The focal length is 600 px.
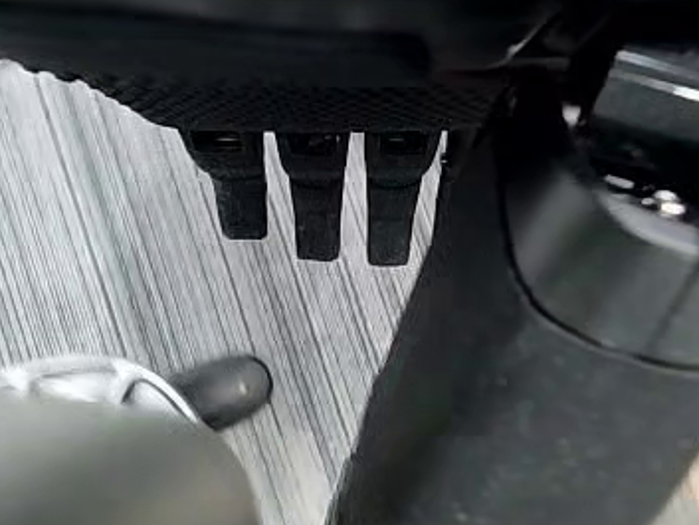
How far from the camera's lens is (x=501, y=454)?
6.7 centimetres

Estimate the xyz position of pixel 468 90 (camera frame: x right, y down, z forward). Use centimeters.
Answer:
(1.5, -2.1, 7.2)

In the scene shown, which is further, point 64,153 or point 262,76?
point 64,153

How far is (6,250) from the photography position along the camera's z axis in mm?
539

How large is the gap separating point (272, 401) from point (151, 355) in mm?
118

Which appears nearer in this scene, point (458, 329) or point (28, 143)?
point (458, 329)

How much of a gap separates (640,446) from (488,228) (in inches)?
1.09

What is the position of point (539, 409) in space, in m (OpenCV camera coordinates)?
(0.020, 0.015, 0.063)

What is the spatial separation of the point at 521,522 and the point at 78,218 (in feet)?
1.809

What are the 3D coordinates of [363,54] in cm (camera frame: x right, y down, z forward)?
(0.1, -2.0, 5.7)

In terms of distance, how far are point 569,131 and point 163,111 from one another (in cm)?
6.0

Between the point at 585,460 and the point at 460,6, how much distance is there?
4.8 centimetres

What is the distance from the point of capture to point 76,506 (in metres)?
0.088

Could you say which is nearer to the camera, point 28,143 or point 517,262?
point 517,262

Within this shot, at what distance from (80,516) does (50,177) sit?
0.528 m

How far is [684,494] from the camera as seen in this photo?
0.603 m

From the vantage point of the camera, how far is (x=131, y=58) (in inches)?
2.37

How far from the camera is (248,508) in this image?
143 millimetres

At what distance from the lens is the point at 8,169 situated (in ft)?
1.777

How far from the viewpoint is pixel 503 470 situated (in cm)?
6.8

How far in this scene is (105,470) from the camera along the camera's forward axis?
3.81 inches
